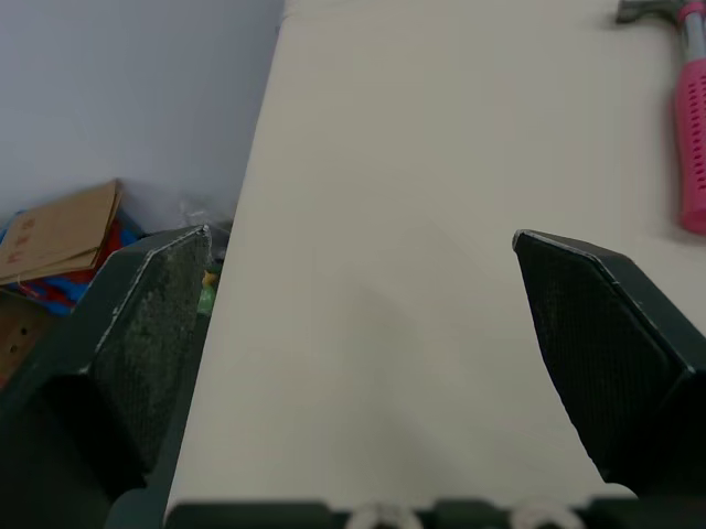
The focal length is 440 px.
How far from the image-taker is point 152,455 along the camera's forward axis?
67 millimetres

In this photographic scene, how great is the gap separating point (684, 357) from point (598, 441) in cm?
2.2

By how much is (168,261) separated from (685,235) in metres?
0.19

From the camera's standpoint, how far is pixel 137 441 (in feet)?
0.20

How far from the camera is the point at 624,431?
6.3cm

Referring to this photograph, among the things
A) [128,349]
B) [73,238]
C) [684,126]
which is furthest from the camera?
[73,238]

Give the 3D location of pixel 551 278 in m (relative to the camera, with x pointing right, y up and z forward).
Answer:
(0.039, -0.003, 0.085)

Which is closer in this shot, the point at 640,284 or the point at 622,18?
the point at 640,284

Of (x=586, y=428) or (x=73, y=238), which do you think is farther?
(x=73, y=238)

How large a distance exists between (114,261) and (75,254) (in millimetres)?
936

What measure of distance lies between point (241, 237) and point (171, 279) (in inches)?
6.26

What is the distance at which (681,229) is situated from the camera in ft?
0.57

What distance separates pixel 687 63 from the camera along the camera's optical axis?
0.712 feet

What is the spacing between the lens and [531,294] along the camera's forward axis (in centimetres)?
9.4

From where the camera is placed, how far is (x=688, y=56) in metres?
0.22

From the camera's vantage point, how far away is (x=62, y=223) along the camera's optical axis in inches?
35.89

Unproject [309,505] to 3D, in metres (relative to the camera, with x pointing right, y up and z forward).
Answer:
(-0.005, -0.028, 0.049)
